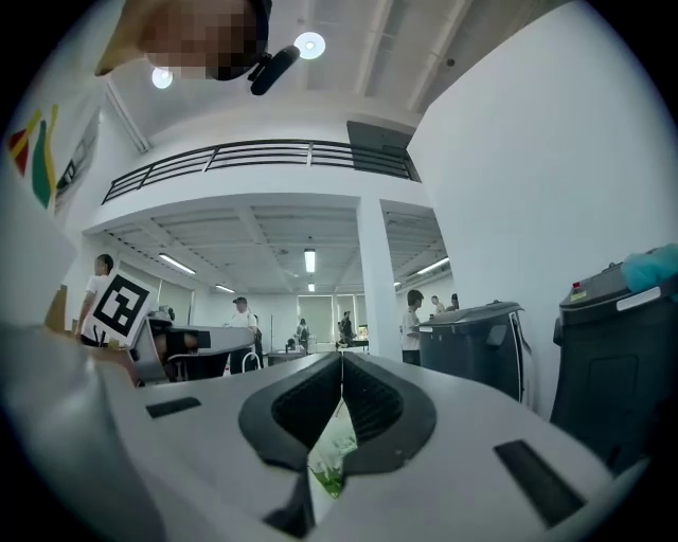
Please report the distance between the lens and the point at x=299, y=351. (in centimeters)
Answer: 323.8 cm
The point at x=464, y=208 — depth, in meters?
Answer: 1.368 m
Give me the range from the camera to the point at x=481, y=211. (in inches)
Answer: 46.2 in
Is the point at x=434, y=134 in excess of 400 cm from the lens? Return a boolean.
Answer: false
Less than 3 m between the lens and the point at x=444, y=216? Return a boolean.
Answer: true
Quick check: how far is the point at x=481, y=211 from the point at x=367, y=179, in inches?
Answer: 51.5 in
